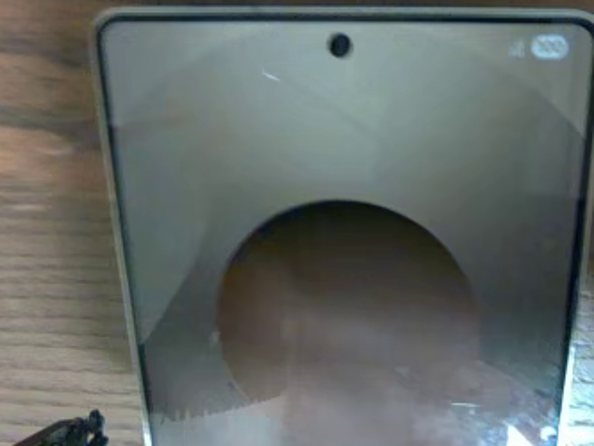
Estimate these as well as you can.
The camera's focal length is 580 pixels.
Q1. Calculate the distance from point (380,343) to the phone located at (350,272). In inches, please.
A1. 0.6 inches

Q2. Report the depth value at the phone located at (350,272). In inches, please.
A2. 3.8 inches

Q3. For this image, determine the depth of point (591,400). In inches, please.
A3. 4.0 inches

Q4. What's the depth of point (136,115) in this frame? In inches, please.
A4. 3.8 inches

